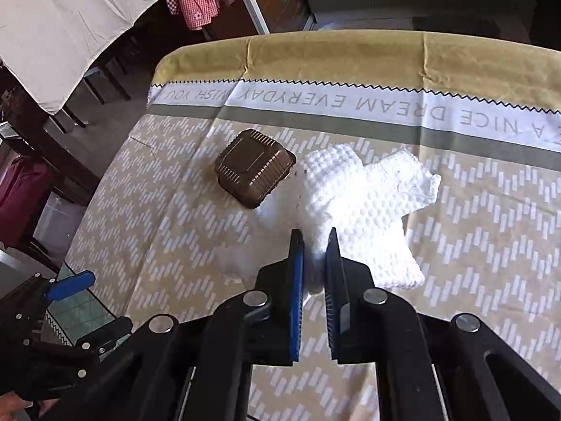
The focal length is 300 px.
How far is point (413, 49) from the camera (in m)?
0.315
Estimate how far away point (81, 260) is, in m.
0.306
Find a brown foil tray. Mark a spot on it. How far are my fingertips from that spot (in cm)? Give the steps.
Where the fingertips would meet: pixel (310, 250), depth ≈ 12.9 cm
Brown foil tray: pixel (255, 161), depth ≈ 27.3 cm
Ahead = object depth - fingertip depth = 27.3 - 12.9 = 14.4 cm
Right of the fingertips ≈ -4.9 cm
Down from the fingertips ≈ -4.2 cm
Distance = √(ahead² + right² + down²) = √(14.4² + (-4.9)² + (-4.2)²) = 15.8 cm
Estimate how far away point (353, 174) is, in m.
0.145
